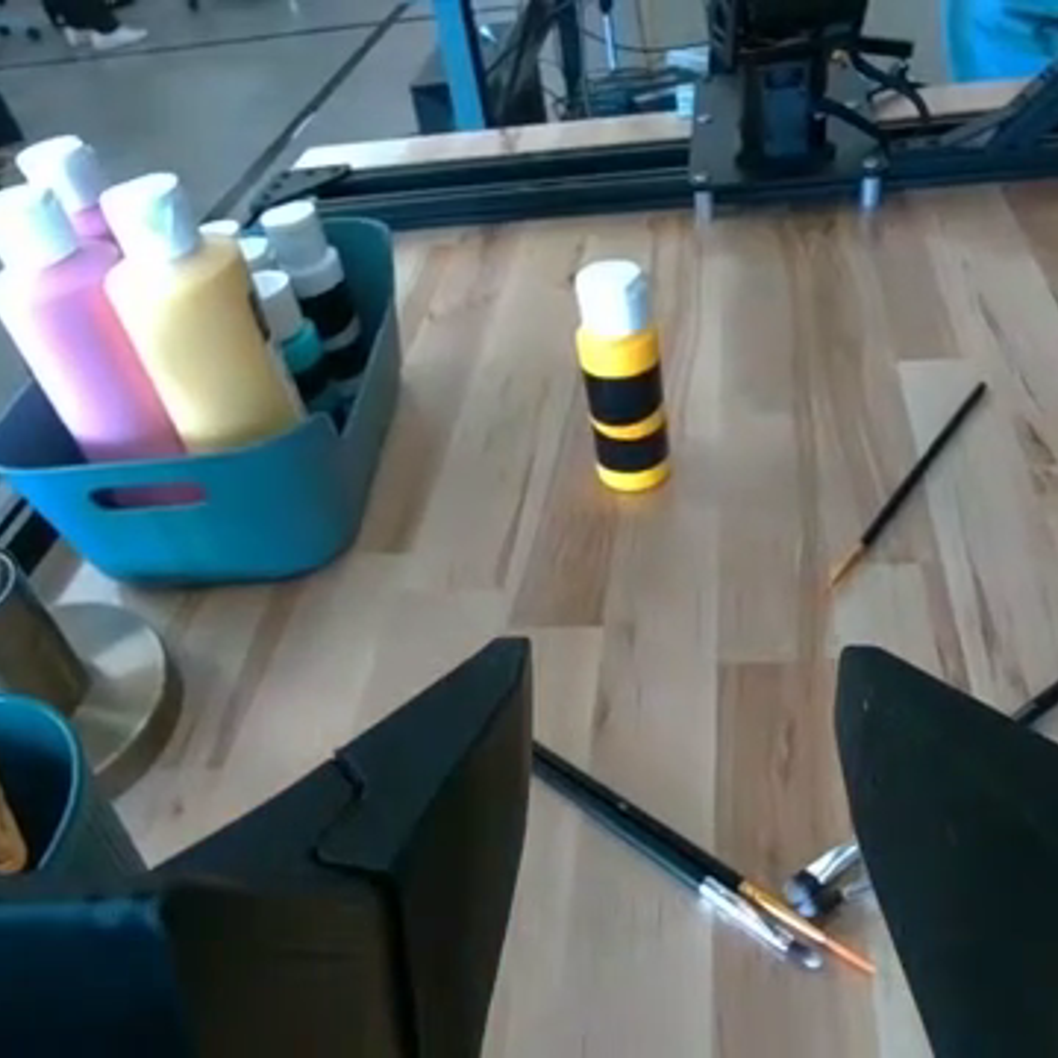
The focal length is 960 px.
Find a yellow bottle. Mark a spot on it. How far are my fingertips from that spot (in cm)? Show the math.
Where the fingertips would meet: at (693, 703), depth ≈ 11.0 cm
Yellow bottle: at (177, 289), depth ≈ 33.5 cm
Forward = object depth − fingertip depth = 33.5 − 11.0 = 22.5 cm
Right of the fingertips ≈ -16.1 cm
Down from the fingertips ≈ -10.6 cm
Total distance = √(forward² + right² + down²) = √(22.5² + (-16.1)² + (-10.6)²) = 29.6 cm
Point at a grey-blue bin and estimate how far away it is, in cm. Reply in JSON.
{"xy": [268, 527], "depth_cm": 38.8}
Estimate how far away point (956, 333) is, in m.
0.488
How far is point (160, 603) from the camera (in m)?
0.414
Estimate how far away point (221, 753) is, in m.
0.349
